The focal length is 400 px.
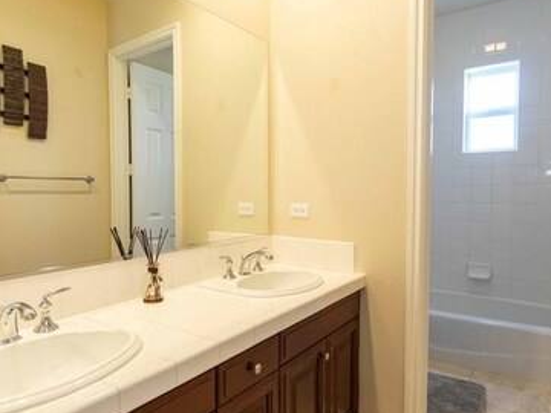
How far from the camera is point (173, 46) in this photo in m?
1.78

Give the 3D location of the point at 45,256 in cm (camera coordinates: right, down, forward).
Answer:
(-77, 17, 130)

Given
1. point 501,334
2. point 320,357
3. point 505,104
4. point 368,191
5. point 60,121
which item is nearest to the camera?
point 60,121

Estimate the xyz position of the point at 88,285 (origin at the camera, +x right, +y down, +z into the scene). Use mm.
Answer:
(-669, 281, 1400)

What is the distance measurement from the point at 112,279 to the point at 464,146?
10.2ft

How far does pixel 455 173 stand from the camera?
3.53 metres

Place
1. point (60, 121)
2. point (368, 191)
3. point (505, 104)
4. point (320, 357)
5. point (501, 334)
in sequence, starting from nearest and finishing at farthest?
point (60, 121) < point (320, 357) < point (368, 191) < point (501, 334) < point (505, 104)

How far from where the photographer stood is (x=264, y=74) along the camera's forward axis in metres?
2.29

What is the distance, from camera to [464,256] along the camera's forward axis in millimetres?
3534

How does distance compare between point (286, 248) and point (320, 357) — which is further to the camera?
point (286, 248)

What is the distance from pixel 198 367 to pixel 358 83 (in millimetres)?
1536

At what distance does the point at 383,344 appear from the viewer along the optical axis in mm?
1985

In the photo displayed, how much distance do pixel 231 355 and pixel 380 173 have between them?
45.9 inches

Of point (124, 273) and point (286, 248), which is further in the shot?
point (286, 248)

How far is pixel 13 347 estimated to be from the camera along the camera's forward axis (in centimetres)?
108

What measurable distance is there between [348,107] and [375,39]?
13.5 inches

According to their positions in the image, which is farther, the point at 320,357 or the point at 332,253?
the point at 332,253

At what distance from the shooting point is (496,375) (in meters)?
2.71

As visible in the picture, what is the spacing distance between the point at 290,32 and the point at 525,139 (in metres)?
2.18

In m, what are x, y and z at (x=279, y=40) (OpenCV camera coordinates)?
(0.02, -0.95, 2.28)

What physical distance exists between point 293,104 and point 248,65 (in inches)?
13.1

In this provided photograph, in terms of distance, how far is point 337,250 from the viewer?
6.82 ft

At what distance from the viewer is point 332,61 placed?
2080 millimetres
